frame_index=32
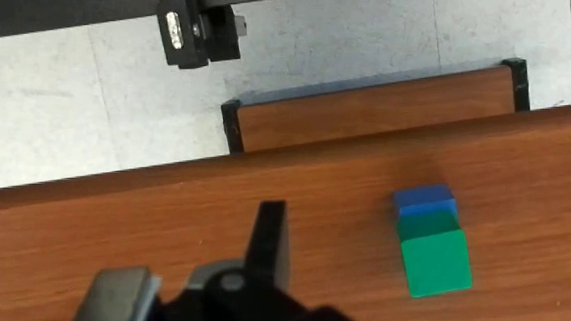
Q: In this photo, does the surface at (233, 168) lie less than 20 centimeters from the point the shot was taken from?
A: nope
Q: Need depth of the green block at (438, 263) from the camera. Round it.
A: around 26 centimeters
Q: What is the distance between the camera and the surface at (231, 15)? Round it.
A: around 44 centimeters
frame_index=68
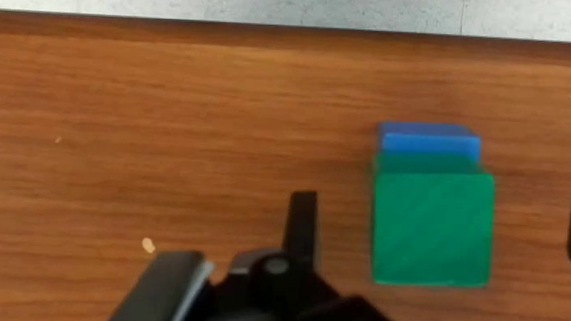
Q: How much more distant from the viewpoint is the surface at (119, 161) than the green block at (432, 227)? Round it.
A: around 8 centimeters
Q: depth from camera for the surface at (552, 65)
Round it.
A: around 19 centimeters
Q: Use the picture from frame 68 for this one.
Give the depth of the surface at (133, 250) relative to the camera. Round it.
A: around 22 centimeters
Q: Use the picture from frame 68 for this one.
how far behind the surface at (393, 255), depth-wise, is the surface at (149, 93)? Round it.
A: around 7 centimeters
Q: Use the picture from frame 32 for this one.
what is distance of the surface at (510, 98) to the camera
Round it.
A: around 100 centimeters
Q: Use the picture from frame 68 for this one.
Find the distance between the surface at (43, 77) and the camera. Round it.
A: around 22 centimeters
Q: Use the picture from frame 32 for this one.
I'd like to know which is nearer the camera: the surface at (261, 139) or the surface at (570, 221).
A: the surface at (570, 221)
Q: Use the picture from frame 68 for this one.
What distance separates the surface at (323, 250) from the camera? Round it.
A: around 21 centimeters
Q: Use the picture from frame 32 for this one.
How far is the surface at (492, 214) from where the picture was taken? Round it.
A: around 32 centimeters
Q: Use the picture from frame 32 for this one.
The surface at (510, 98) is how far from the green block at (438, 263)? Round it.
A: around 81 centimeters
